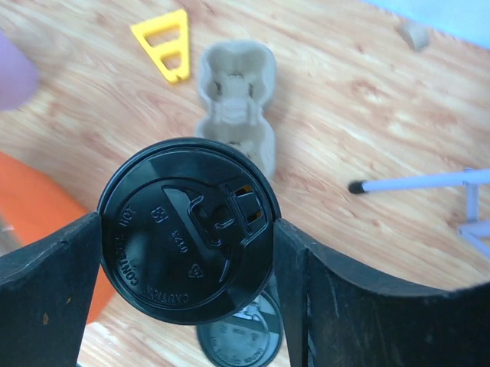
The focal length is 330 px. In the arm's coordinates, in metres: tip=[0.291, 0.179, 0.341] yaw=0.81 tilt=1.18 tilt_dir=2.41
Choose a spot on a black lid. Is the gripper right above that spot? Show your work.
Black lid: at (188, 230)
Where the gripper would land: (186, 221)
Gap right in the image ≈ 0.001 m
Gap up in the image ≈ -0.005 m
Image right, in the arm's axes = (cos(yaw), sin(yaw)) = (cos(0.81), sin(0.81)) = (0.689, 0.724)
Image up, in the arm's axes = (-sin(yaw), cos(yaw)) = (-0.724, 0.689)
Move = gap right * image right + gap up * image up = 0.001 * (0.689, 0.724) + (-0.005) * (-0.724, 0.689) = (0.004, -0.003) m
Goal = tip + move = (0.291, 0.179) + (0.004, -0.003) = (0.295, 0.176) m
Length of the move = sqrt(0.004^2 + (-0.003)^2) = 0.005 m
Lined up (within 0.02 m)? 0.005 < 0.02, so yes
